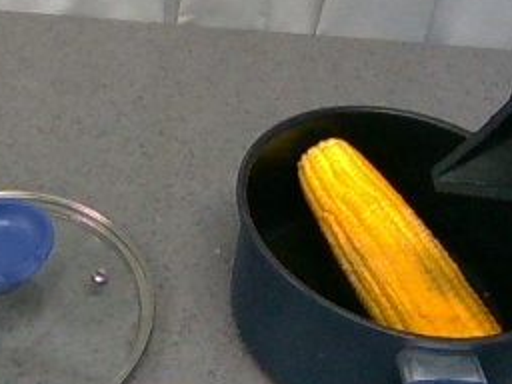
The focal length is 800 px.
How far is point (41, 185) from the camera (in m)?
0.531
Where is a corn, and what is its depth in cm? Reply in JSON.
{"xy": [413, 291], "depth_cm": 38.1}
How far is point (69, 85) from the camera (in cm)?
63.2
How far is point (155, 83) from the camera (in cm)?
64.3
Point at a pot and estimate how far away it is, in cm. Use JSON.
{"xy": [377, 381], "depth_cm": 35.5}
